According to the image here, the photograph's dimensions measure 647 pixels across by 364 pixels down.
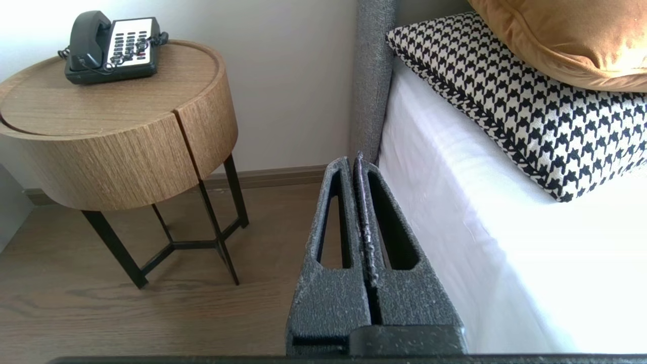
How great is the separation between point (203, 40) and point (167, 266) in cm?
67.4

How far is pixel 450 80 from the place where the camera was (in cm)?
48.8

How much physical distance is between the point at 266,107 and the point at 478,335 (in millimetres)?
867

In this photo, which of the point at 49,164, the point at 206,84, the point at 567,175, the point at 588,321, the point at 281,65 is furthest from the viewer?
the point at 281,65

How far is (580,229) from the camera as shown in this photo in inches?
14.11

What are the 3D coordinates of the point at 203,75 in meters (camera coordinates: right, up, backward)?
(-0.245, 0.213, -0.648)

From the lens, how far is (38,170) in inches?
20.46

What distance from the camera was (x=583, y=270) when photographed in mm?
326

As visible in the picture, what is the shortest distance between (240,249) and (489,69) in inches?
34.05

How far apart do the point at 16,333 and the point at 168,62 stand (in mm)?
846

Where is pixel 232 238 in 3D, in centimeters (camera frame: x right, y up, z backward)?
(-31.3, -18.3, -108.1)

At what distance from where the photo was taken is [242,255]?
1037 millimetres

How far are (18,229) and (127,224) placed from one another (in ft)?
1.167

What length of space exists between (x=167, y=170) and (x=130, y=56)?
9.61 inches

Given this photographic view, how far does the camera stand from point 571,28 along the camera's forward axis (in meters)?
0.320

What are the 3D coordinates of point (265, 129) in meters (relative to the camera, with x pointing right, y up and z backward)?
(-0.208, 0.182, -1.114)

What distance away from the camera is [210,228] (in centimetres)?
111.3

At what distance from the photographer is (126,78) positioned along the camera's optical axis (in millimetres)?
614

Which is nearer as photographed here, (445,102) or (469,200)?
(469,200)

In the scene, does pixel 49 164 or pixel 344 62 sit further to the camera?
pixel 344 62

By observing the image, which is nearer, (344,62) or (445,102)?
(445,102)

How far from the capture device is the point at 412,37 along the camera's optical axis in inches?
22.53

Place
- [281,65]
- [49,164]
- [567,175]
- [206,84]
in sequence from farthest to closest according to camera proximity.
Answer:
1. [281,65]
2. [206,84]
3. [49,164]
4. [567,175]
